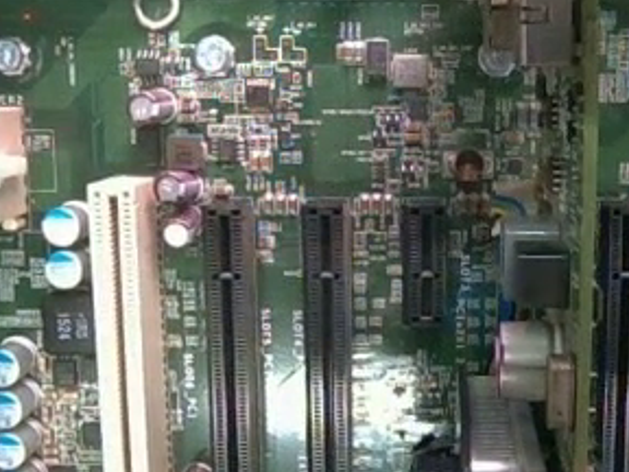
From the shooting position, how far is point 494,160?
17.7 cm

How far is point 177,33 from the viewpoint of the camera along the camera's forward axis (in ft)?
0.593

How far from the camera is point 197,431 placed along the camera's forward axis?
0.194 m

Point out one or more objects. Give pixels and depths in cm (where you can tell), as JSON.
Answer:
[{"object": "gpu", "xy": [571, 326]}, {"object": "green motherboard", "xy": [370, 110], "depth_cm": 17.9}]

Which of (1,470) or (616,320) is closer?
(616,320)

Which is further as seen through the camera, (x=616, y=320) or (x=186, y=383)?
(x=186, y=383)

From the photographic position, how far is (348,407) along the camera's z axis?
18.9 centimetres

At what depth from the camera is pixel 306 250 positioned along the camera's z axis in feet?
0.595

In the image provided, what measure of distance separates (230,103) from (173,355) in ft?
0.180

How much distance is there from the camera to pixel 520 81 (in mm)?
174

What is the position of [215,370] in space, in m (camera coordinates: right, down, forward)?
(-0.020, 0.028, 0.190)

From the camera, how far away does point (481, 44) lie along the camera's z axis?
0.570 ft

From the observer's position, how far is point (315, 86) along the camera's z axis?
0.588 ft

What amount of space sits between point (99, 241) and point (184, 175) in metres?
0.021

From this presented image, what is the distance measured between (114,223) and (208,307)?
0.026m

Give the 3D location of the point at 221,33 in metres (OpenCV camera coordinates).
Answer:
(-0.019, -0.041, 0.180)

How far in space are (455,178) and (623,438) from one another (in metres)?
0.066
